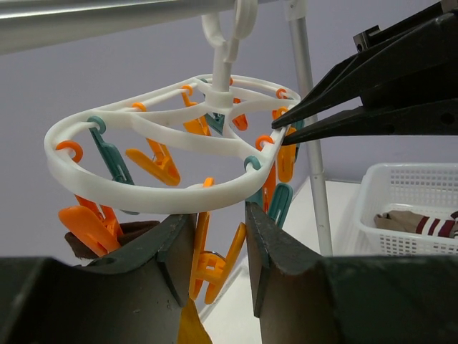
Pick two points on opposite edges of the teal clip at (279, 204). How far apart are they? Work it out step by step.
Real span ≈ 1.2 cm
Edge pixels: (271, 202), (288, 207)
Apparent span = √((288 - 271)² + (207 - 202)²) = 18 px
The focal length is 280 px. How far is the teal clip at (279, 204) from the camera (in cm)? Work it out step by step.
Distance = focal length · real span / apparent span = 280 · 1.2 / 18 = 18.7 cm
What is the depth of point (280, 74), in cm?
73.8
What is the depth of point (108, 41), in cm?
39.1
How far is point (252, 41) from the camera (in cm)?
63.6
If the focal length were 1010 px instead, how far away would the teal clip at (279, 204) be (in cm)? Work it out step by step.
Distance = focal length · real span / apparent span = 1010 · 1.2 / 18 = 67.3 cm
